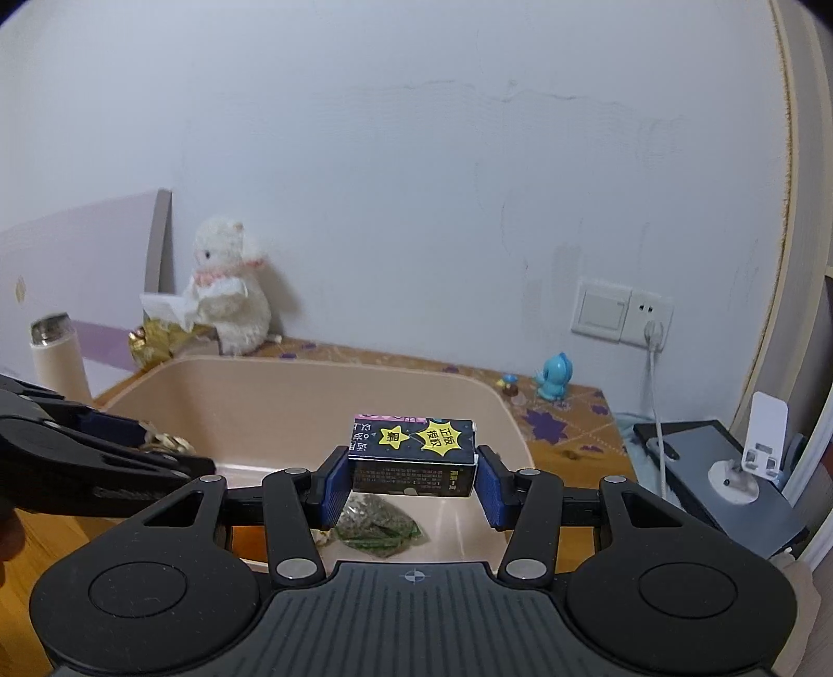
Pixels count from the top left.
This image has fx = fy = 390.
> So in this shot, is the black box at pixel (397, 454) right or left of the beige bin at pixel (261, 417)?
Right.
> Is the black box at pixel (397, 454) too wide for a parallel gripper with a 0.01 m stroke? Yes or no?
Yes.
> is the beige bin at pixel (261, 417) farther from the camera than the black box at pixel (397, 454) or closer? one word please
Farther.
